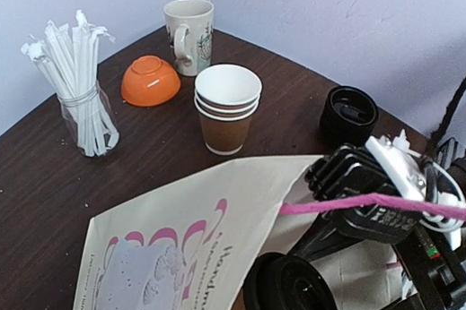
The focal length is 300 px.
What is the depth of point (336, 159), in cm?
10.9
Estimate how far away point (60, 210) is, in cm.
42.2
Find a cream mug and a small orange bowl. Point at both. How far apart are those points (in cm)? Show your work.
Cream mug: at (186, 19), depth ≈ 45.3 cm
Small orange bowl: at (152, 82), depth ≈ 50.9 cm
Offset in the image plane ≈ 11.6 cm
Depth offset = 50.9 - 45.3 = 5.6 cm
Distance = √(offset in the image plane² + depth offset²) = √(11.6² + 5.6²) = 12.9 cm
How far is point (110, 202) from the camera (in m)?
0.428
